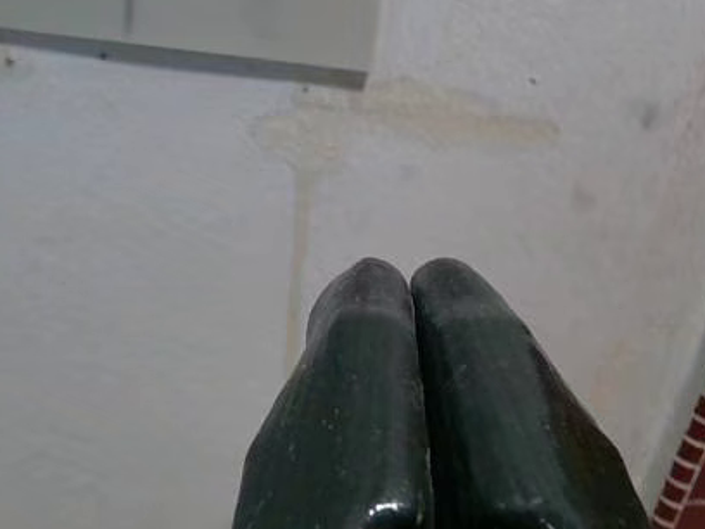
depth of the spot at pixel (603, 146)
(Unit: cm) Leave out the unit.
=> 44.2
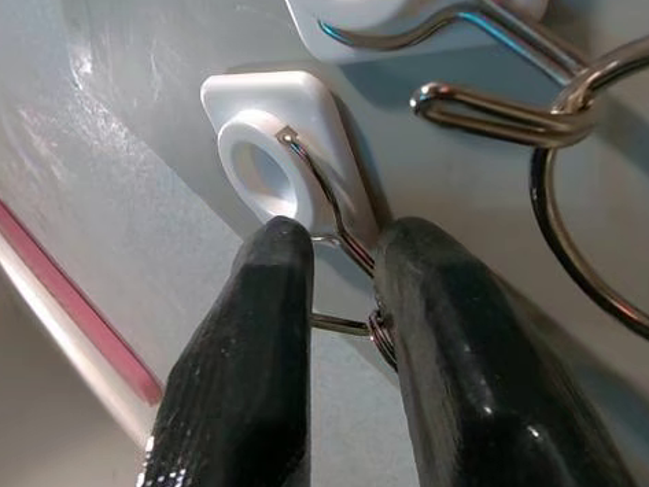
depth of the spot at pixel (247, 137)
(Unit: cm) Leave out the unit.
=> 12.2
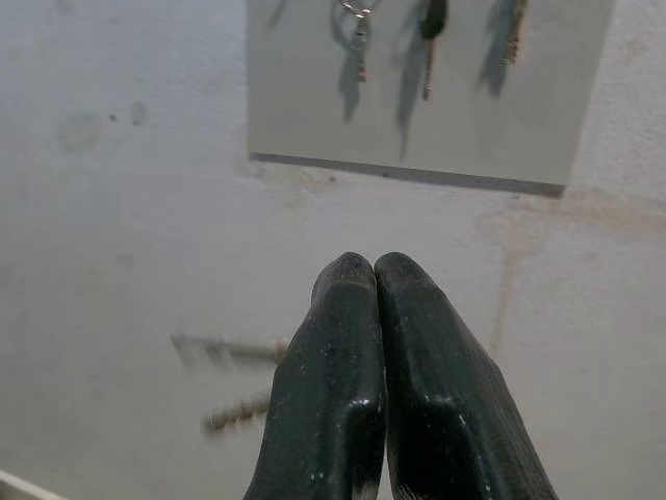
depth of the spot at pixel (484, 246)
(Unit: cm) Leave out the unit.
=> 38.0
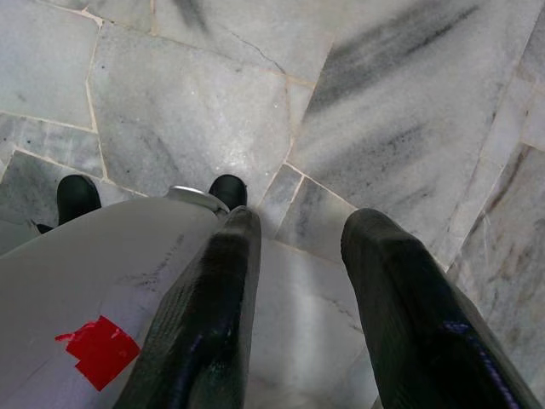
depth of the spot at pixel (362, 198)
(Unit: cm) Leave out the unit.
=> 65.3
